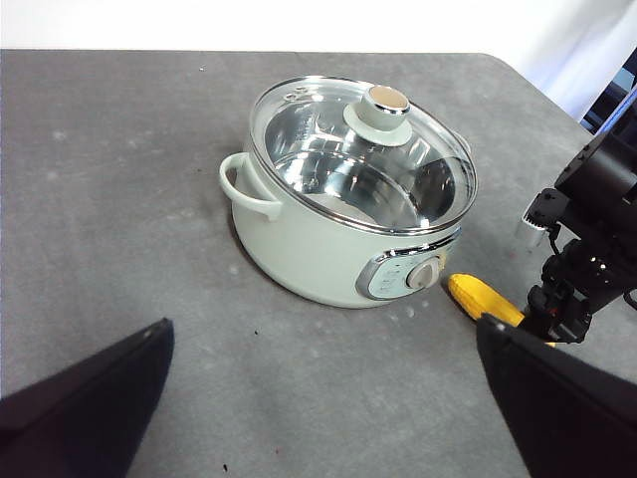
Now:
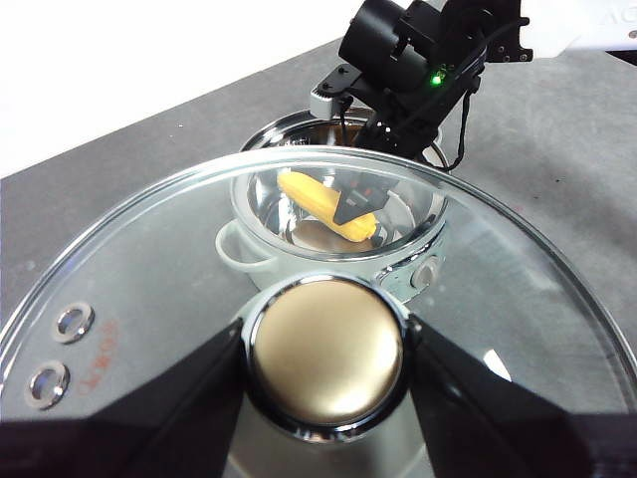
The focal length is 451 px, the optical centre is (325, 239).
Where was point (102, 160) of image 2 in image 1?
[108, 70]
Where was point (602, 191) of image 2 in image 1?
hidden
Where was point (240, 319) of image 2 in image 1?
moved
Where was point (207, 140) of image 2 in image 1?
[224, 92]
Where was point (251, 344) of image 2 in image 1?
moved
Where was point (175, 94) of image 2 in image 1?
[206, 38]
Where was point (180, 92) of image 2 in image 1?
[212, 38]
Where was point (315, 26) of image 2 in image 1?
[360, 31]
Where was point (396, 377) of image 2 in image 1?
moved
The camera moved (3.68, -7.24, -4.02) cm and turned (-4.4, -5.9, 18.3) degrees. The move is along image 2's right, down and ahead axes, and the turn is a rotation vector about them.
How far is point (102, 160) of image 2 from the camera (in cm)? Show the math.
In image 1: (108, 70)
Lens distortion: small
Corrected for the turn = (108, 70) rotated by (4.4, 5.9, -18.3) degrees = (112, 108)
Shift in y = 108 - 160 = -52 px
Pixels from centre = 108 - 239 = -131 px
Depth = (focal length * move down - pixels from centre * move ahead) / shift = (451 * (-7.24) - (-131) * (-4.02)) / (-52) = (-3265.24 - 526.62) / (-52) = -3791.86 / (-52) = 72.9 cm
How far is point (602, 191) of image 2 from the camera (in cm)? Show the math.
In image 1: hidden, so can't triangulate
Depth by eye: about 64.9 cm
